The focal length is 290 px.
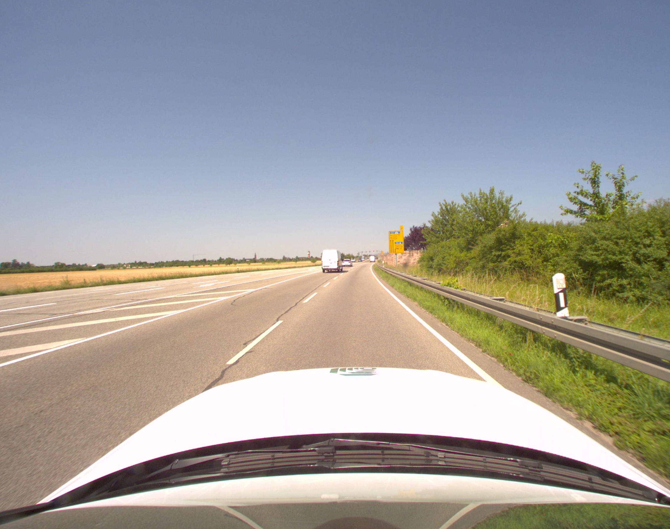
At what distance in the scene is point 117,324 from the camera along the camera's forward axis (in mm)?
7363

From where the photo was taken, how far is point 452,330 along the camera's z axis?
5943mm

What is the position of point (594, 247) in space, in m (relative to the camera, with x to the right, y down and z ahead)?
(7.09, -0.46, 7.42)

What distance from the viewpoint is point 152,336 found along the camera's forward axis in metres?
6.04

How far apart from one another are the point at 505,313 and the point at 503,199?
17.7 meters

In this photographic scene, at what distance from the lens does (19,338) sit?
6.10m

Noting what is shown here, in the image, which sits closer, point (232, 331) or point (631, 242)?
point (232, 331)

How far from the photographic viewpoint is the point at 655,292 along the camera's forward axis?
6429 mm

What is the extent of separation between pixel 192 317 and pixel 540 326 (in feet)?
26.0

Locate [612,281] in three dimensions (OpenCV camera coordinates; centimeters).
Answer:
(729, 45, 713)

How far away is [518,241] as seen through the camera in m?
12.4

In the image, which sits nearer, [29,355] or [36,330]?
[29,355]

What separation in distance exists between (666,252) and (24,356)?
13.5m

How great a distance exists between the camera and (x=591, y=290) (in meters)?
8.55

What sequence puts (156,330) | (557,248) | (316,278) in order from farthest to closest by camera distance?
(316,278) → (557,248) → (156,330)

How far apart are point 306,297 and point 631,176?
1229 centimetres

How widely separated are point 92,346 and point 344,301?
7089mm

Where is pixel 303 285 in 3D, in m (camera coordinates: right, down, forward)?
(-1.80, 1.24, 16.87)

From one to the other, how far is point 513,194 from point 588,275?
1287 centimetres

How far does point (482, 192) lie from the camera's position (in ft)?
65.2

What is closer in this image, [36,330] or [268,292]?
[36,330]

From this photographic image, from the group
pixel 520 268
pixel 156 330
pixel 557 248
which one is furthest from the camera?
pixel 520 268

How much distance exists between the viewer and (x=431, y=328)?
6.11 m
